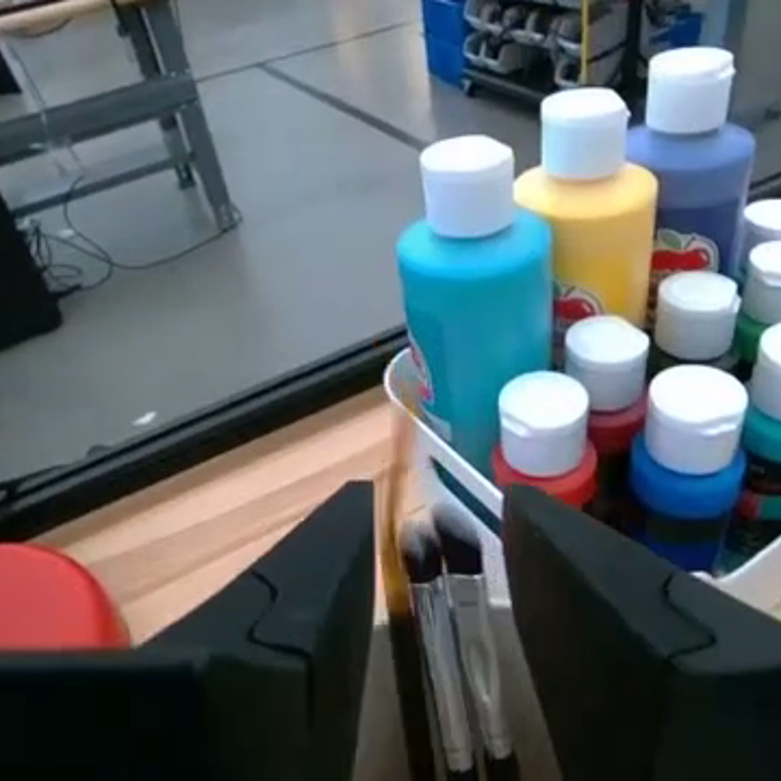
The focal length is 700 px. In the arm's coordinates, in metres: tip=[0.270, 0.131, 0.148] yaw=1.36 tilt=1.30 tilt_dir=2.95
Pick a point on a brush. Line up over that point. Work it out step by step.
Brush: pixel (476, 662)
Where the gripper would land: (453, 674)
Offset right in the image ≈ 0.004 m
Offset up in the image ≈ 0.003 m
Image right, in the arm's axes = (cos(yaw), sin(yaw)) = (cos(1.36), sin(1.36)) = (0.209, 0.978)
Image up, in the arm's axes = (-sin(yaw), cos(yaw)) = (-0.978, 0.209)
Move = offset right × image right + offset up × image up = 0.004 × (0.209, 0.978) + 0.003 × (-0.978, 0.209) = (-0.002, 0.005) m
Goal = tip + move = (0.270, 0.131) + (-0.002, 0.005) = (0.268, 0.136) m
Length of the move = √((-0.002)² + 0.005²) = 0.005 m
Lined up already (within 0.02 m)? 0.005 < 0.02, so yes
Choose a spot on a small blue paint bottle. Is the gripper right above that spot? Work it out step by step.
Small blue paint bottle: pixel (471, 250)
Where the gripper would land: (453, 674)
Offset right in the image ≈ 0.017 m
Offset up in the image ≈ 0.118 m
Image right, in the arm's axes = (cos(yaw), sin(yaw)) = (cos(1.36), sin(1.36)) = (0.209, 0.978)
Image up, in the arm's axes = (-sin(yaw), cos(yaw)) = (-0.978, 0.209)
Move = offset right × image right + offset up × image up = 0.017 × (0.209, 0.978) + 0.118 × (-0.978, 0.209) = (-0.112, 0.041) m
Goal = tip + move = (0.270, 0.131) + (-0.112, 0.041) = (0.158, 0.172) m
Length of the move = √((-0.112)² + 0.041²) = 0.119 m
Lined up (within 0.02 m)? 0.119 ≥ 0.02, so no
